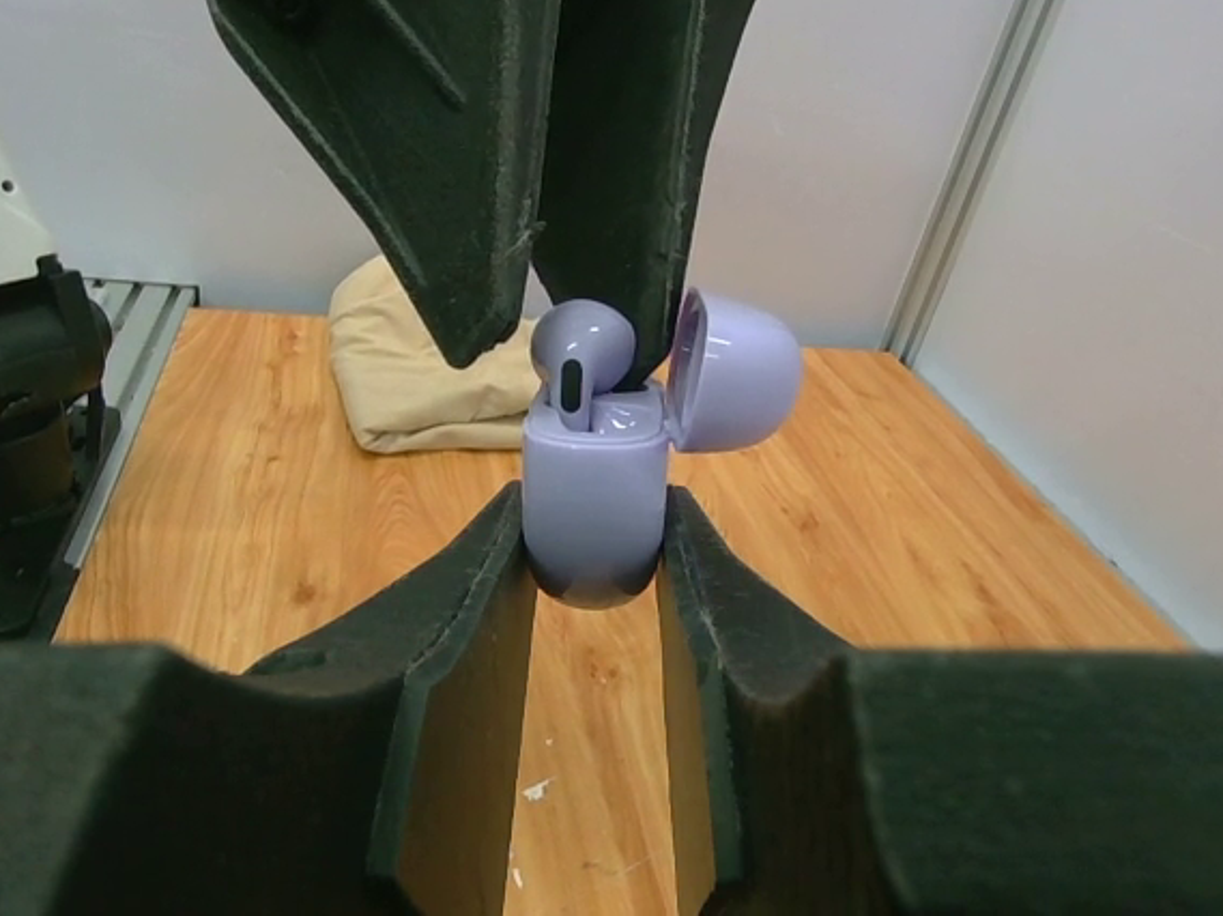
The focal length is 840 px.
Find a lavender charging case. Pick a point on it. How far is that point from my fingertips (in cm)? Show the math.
Where the fingertips would meet: pixel (597, 504), depth ~ 14.9 cm
Lavender charging case: pixel (594, 487), depth ~ 10.9 cm
Ahead = object depth - fingertip depth = 10.9 - 14.9 = -4.0 cm
Right of the fingertips ~ 0.1 cm
Down from the fingertips ~ -0.7 cm
Total distance = sqrt(ahead**2 + right**2 + down**2) = sqrt((-4.0)**2 + 0.1**2 + (-0.7)**2) = 4.1 cm
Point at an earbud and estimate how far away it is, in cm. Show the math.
Position in the image: (585, 340)
Opposite edges: (533, 331), (616, 385)
Span in the image = sqrt((616 - 533)**2 + (385 - 331)**2) = 99 px
Physical span ~ 1.5 cm
Distance = focal length * physical span / span in the image = 840 * 1.5 / 99 = 12.7 cm
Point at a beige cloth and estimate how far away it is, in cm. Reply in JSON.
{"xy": [409, 401], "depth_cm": 60.9}
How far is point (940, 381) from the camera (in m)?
0.91
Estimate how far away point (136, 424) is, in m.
0.56
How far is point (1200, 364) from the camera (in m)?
0.62
